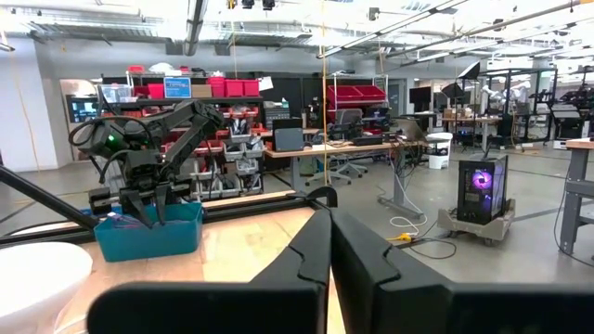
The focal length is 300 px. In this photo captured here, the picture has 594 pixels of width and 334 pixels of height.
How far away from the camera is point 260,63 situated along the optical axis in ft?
17.379

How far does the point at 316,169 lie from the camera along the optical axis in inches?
185.53

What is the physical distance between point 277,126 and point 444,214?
1.611 m

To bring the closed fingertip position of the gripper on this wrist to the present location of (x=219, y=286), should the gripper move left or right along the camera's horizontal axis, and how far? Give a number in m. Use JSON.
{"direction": "left", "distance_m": 0.020}

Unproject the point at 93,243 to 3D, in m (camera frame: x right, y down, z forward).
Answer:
(-0.447, 0.164, 0.645)

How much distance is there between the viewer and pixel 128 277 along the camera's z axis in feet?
1.649

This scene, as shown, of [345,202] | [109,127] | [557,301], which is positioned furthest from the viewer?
[345,202]

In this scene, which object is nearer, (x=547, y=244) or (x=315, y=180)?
(x=547, y=244)

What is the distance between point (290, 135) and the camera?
250.8 cm

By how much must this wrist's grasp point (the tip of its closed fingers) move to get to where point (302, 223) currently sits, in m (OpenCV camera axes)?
(-0.002, 0.113, 0.611)

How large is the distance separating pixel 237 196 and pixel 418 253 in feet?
4.878

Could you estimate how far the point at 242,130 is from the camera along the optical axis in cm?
237.3

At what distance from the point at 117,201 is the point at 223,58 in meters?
5.134

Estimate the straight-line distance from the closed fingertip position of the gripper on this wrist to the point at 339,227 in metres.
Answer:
0.023

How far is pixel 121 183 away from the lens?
570mm

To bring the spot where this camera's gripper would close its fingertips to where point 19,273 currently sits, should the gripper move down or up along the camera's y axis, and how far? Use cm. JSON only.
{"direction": "down", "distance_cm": 5.4}

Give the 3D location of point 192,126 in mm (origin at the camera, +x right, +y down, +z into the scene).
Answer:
(-286, -113, 809)

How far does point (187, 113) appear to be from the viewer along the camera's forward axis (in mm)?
780

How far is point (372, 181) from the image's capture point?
14.733 feet

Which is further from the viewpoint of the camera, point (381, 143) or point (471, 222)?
point (381, 143)

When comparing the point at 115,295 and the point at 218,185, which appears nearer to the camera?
the point at 115,295

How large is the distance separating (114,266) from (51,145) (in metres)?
5.614

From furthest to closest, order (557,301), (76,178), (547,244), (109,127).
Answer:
(76,178)
(547,244)
(109,127)
(557,301)

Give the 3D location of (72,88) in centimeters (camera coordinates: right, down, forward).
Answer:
(-378.8, -134.0, 496.9)

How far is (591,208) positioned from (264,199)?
2.722 metres

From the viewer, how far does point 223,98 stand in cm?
226.5

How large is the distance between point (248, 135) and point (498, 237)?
83.24 inches
